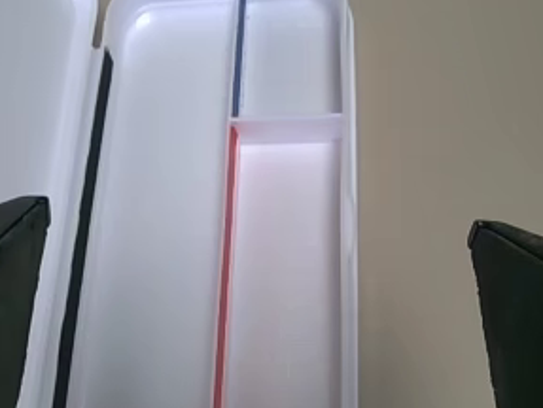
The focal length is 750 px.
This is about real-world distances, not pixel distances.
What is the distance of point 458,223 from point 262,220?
0.196 ft

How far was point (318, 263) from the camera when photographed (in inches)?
9.00

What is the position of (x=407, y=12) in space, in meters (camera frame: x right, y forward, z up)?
(0.047, 0.266, 0.067)

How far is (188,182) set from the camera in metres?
0.245

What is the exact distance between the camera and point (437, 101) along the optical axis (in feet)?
0.819

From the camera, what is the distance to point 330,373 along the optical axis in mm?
215

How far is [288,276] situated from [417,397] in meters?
0.050

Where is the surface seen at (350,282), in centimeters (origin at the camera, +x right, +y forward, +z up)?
(2.3, 22.5, -2.3)

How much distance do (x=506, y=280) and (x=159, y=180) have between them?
0.504ft

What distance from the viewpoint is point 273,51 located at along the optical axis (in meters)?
0.264

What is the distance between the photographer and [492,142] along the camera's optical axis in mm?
241

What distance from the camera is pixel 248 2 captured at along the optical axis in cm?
27.3

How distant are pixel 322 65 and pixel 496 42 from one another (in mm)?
58

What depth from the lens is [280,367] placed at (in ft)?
0.712

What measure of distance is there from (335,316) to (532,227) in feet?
0.210

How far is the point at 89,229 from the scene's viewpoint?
0.240 meters

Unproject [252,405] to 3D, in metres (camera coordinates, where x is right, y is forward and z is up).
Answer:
(-0.006, 0.214, -0.058)

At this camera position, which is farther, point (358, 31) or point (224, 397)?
point (358, 31)
